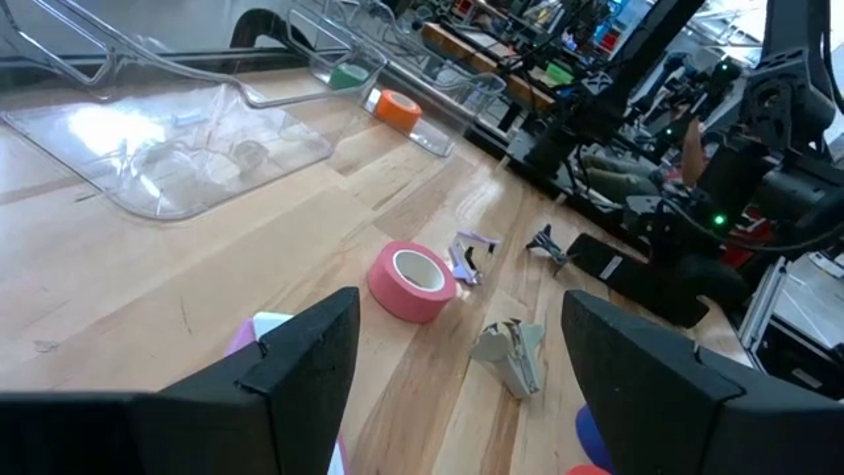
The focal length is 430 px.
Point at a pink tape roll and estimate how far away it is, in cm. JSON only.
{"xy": [412, 281], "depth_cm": 32.4}
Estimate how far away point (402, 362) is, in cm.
27.8
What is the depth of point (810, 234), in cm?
39.3
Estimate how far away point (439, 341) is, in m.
0.31
